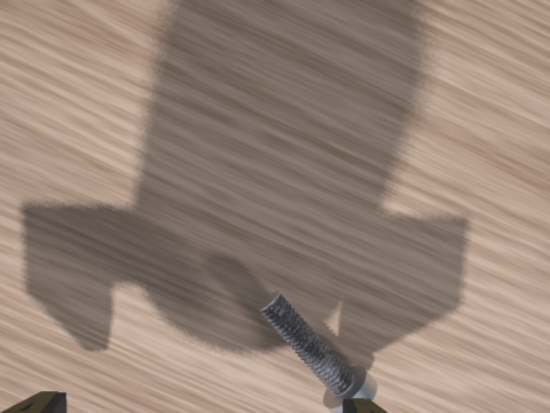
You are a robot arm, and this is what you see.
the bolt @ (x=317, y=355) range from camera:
13.7 centimeters.
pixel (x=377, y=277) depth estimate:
14.5 centimeters.
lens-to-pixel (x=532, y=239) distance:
14.5 centimeters.
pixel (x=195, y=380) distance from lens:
14.8 centimeters.
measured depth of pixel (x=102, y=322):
14.5 centimeters.
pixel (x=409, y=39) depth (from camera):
13.6 centimeters.
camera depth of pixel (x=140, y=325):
14.6 centimeters.
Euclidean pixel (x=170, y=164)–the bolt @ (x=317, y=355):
6.6 centimeters.
